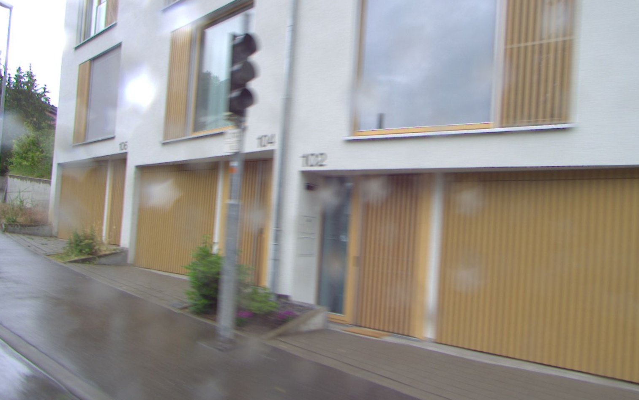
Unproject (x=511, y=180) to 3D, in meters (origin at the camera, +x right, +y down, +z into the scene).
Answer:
(2.45, -0.24, 5.16)

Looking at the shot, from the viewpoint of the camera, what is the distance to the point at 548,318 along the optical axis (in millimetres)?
4681

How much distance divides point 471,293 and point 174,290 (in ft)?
16.5

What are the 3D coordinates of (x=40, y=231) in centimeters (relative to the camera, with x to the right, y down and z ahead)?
(-825, 94, 1308)

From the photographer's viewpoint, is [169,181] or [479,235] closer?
[479,235]

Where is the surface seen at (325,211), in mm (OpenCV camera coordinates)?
(101, 176, 6445)

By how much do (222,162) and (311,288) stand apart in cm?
339

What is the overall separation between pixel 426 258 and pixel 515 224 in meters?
1.26

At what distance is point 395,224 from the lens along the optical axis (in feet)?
19.8

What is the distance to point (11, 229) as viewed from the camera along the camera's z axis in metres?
13.1

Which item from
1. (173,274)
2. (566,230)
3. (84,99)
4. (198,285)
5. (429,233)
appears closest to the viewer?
(566,230)

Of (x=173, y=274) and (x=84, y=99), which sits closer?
(x=173, y=274)

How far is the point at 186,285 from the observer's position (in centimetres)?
793

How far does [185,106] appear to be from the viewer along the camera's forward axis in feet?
29.5

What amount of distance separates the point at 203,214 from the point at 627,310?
7.35m

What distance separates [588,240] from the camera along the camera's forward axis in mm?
4570

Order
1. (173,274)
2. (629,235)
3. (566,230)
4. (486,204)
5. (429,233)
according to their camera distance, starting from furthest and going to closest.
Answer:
1. (173,274)
2. (429,233)
3. (486,204)
4. (566,230)
5. (629,235)

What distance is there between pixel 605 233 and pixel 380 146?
2.93 m

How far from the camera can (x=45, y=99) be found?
52491mm

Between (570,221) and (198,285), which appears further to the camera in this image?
(198,285)

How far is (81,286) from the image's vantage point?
7.11 metres

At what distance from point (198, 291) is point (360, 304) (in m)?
2.88

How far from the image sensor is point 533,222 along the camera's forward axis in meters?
4.93
